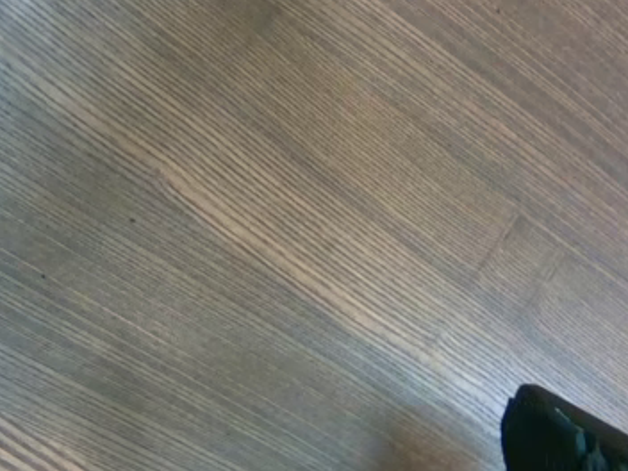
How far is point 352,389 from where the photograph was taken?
0.297 meters

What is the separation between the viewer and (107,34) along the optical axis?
240mm

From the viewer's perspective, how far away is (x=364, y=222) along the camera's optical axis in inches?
11.45

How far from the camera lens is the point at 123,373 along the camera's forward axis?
0.256m

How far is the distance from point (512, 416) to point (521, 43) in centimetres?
25.9

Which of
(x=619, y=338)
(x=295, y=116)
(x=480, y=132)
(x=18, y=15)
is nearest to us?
(x=18, y=15)

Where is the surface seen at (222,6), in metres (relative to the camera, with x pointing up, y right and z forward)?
(0.105, -0.042, 0.257)

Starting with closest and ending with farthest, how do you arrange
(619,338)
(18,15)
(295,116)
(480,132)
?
(18,15) < (295,116) < (480,132) < (619,338)

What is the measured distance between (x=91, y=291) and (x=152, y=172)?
6.0cm

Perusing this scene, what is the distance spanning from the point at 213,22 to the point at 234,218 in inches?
3.55

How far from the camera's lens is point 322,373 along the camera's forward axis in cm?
29.0

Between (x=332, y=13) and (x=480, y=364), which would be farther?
(x=480, y=364)

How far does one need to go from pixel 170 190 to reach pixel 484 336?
0.180 meters

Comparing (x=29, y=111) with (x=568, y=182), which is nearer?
(x=29, y=111)

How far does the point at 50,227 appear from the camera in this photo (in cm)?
23.9

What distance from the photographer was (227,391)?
0.274 metres

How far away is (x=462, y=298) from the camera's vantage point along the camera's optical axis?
314 mm

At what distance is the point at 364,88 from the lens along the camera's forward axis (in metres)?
0.285

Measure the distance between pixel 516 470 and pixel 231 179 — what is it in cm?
19.1

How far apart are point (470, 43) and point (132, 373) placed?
23.1cm

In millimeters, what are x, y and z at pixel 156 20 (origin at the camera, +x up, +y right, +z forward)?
(96, -70, 247)

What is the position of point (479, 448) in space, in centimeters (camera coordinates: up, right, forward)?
(-11.2, 8.5, 32.5)

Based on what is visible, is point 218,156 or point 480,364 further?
point 480,364
